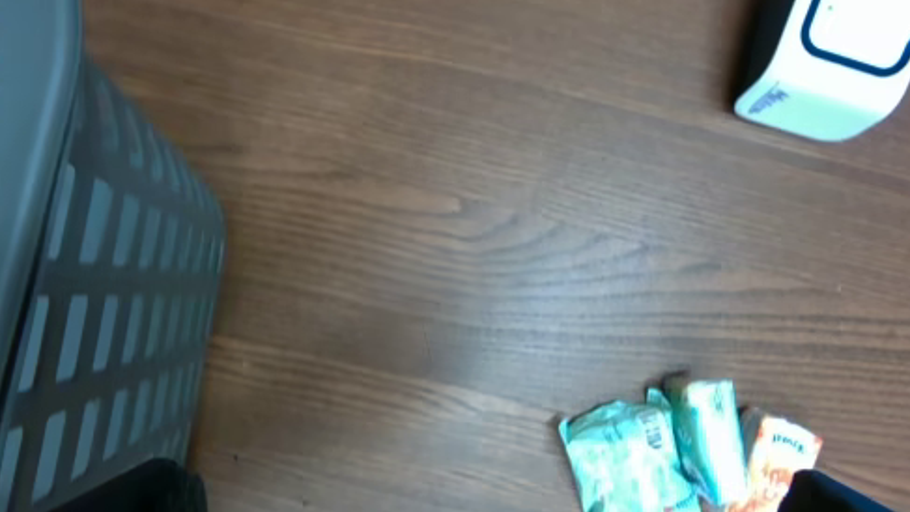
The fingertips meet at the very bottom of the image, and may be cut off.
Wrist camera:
Which way should the end effector shift to line up with the grey slatted basket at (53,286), left or right?
left

Still short of the orange packet after the jaws advance 6 inches straight ahead? Reply YES or NO.
YES

In gripper-forward terms, how far away is the grey slatted basket from the tips in inches?
about 2.9 inches

is the orange packet on the gripper's right side
Reply YES or NO.
YES

